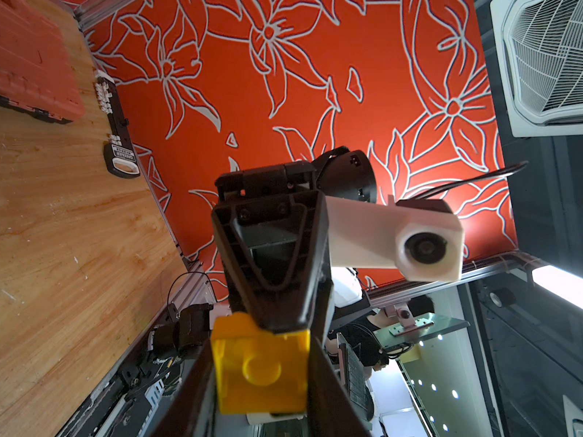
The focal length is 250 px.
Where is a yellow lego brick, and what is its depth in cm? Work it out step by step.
Pixel: (261, 361)
Opposite edges: (214, 363), (307, 362)
Apparent span = √((307 - 214)² + (363 - 362)²) = 93 px
Real span ≈ 3.0 cm
Depth = focal length · real span / apparent span = 250 · 3.0 / 93 = 8.1 cm
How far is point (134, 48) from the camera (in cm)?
70.1
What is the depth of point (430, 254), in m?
0.167
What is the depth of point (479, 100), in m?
0.649
